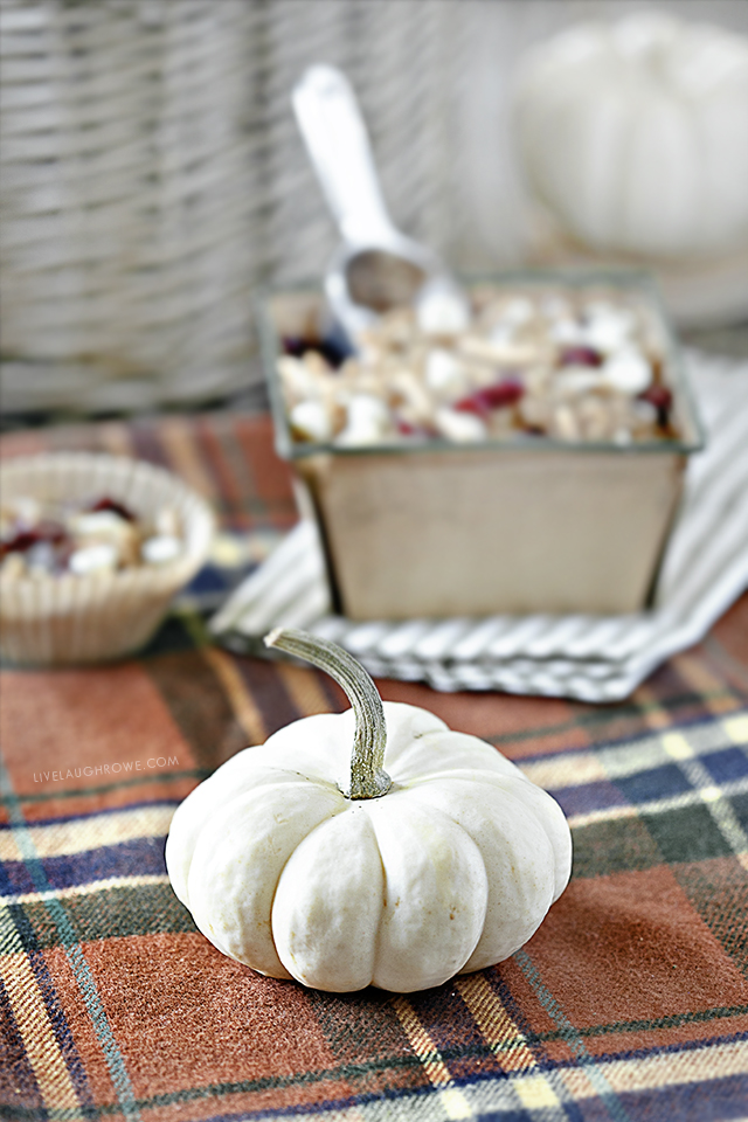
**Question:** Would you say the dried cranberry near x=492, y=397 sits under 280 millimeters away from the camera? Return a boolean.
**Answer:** False

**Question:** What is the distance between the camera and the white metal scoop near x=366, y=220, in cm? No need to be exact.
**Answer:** 56 centimeters.

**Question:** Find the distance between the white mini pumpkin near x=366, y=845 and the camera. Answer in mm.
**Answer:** It's roughly 369 millimeters from the lens.

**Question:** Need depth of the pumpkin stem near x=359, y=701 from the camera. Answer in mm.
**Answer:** Its depth is about 378 millimeters.

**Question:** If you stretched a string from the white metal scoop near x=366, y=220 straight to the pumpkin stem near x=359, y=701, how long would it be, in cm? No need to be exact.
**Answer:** roughly 22 centimeters

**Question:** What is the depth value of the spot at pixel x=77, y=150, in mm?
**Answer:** Depth: 538 millimeters.

